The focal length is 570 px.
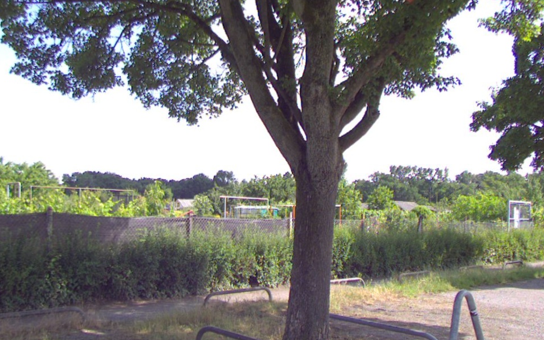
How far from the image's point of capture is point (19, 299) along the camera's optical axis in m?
8.23

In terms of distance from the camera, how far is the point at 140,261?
10003 millimetres

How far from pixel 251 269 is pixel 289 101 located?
6686 mm

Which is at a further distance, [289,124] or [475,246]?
[475,246]

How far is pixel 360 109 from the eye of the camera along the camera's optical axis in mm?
6862

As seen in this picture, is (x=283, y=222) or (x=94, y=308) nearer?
(x=94, y=308)

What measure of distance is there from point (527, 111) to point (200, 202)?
113ft

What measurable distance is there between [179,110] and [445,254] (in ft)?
36.5

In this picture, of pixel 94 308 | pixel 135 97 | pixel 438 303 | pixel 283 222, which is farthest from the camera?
pixel 283 222

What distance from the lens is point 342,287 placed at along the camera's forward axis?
11.3 m

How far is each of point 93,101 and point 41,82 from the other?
0.84m

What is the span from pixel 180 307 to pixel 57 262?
7.08 feet

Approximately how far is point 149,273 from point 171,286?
61 centimetres

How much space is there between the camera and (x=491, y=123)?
20.2 meters

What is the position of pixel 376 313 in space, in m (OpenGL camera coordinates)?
(1.60, -2.15, -8.88)

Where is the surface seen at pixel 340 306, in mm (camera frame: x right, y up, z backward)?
(1096, -2151, -9320)

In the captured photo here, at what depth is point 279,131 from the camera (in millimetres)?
5992

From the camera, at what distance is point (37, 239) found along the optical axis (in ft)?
29.6

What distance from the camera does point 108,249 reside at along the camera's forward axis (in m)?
10.1

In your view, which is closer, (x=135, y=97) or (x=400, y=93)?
(x=135, y=97)

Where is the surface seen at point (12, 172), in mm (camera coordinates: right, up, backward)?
(-18362, -97, -38342)

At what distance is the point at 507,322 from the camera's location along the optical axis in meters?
8.58

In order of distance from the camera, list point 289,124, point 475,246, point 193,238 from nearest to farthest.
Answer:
point 289,124, point 193,238, point 475,246
